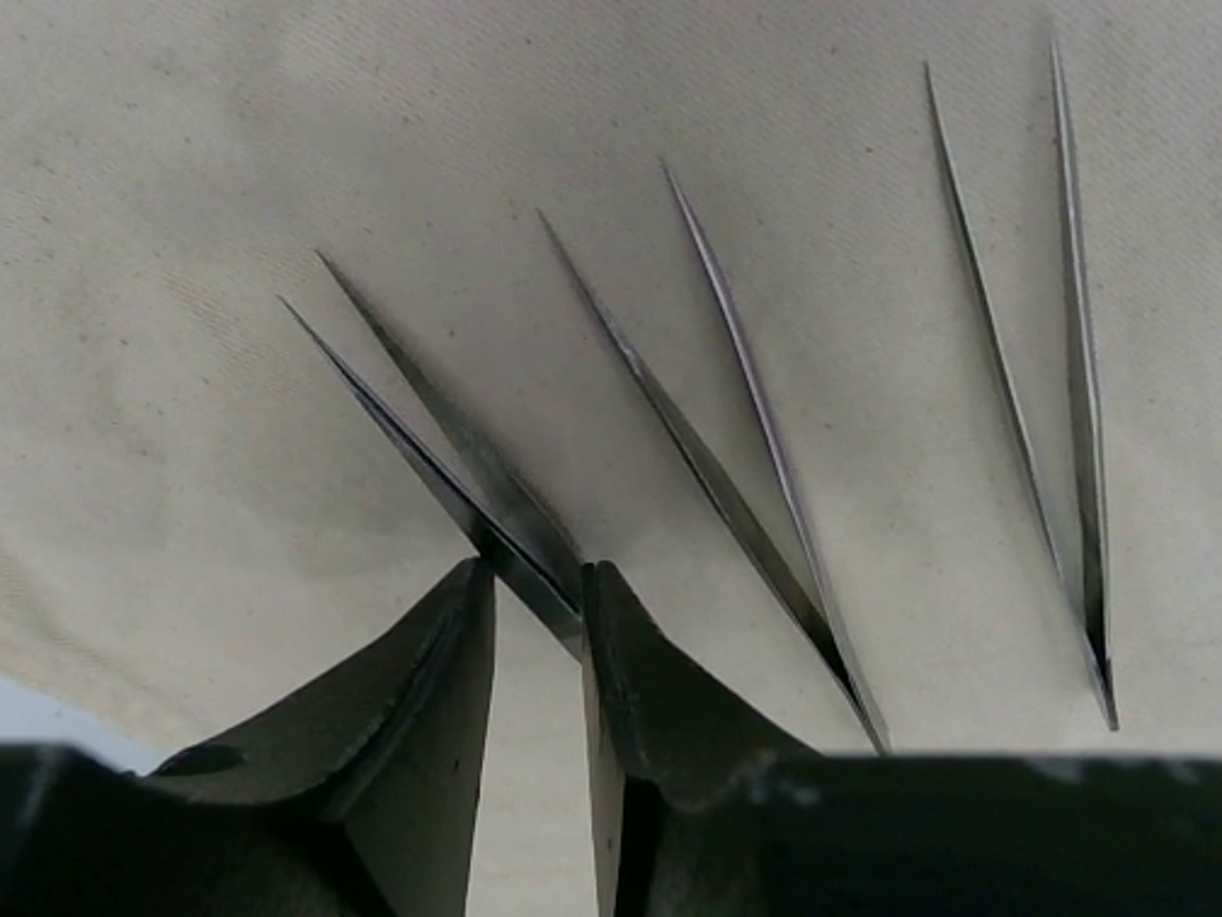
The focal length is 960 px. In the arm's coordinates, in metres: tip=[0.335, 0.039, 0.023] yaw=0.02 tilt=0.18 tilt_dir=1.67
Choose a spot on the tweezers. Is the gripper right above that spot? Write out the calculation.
Tweezers: pixel (476, 471)
Spot straight below the gripper: (542, 551)
Offset right in the image ≈ -0.010 m
Offset up in the image ≈ 0.017 m
Image right, in the arm's axes = (cos(yaw), sin(yaw)) = (cos(0.02), sin(0.02)) = (1.000, 0.020)
Image up, in the arm's axes = (-sin(yaw), cos(yaw)) = (-0.020, 1.000)
Move = offset right * image right + offset up * image up = -0.010 * (1.000, 0.020) + 0.017 * (-0.020, 1.000) = (-0.010, 0.017) m
Target = tip + move = (0.335, 0.039) + (-0.010, 0.017) = (0.325, 0.056) m
Length of the move = sqrt((-0.010)^2 + 0.017^2) = 0.01972 m
Lined up (within 0.02 m)? 0.01972 < 0.02, so yes
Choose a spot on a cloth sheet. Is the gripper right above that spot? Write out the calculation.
Cloth sheet: pixel (163, 163)
Spot straight below the gripper: (542, 551)
Offset right in the image ≈ -0.043 m
Offset up in the image ≈ 0.065 m
Image right, in the arm's axes = (cos(yaw), sin(yaw)) = (cos(0.02), sin(0.02)) = (1.000, 0.020)
Image up, in the arm's axes = (-sin(yaw), cos(yaw)) = (-0.020, 1.000)
Move = offset right * image right + offset up * image up = -0.043 * (1.000, 0.020) + 0.065 * (-0.020, 1.000) = (-0.044, 0.064) m
Target = tip + move = (0.335, 0.039) + (-0.044, 0.064) = (0.291, 0.103) m
Length of the move = sqrt((-0.044)^2 + 0.064^2) = 0.078 m
Lined up (within 0.02 m)? 0.078 >= 0.02, so no
